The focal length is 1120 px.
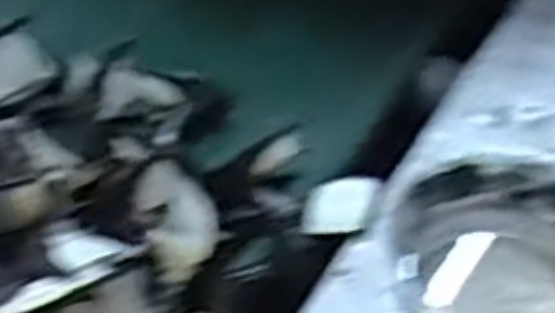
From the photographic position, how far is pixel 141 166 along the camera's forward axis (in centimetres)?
66.9

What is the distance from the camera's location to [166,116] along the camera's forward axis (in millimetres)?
709

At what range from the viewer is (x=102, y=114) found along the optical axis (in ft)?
2.266

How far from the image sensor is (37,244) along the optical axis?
1.825ft

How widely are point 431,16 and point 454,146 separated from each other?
163 millimetres

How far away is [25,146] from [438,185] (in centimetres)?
22.7

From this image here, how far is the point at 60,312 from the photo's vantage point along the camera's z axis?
528 millimetres

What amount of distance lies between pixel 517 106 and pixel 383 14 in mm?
153

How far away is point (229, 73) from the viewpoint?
0.782m

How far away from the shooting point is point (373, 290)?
591mm

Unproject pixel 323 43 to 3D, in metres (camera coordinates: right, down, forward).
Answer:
(0.033, -0.081, 0.806)

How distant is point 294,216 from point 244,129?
101 mm

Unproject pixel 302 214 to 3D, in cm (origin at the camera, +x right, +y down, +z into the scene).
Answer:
(1.5, 3.4, 66.0)

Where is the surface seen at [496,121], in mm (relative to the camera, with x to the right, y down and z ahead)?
(137, -22, 698)

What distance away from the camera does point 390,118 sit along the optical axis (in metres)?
0.745

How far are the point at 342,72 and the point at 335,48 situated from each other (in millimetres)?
28

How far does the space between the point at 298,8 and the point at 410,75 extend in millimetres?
116

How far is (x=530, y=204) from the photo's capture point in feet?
1.927
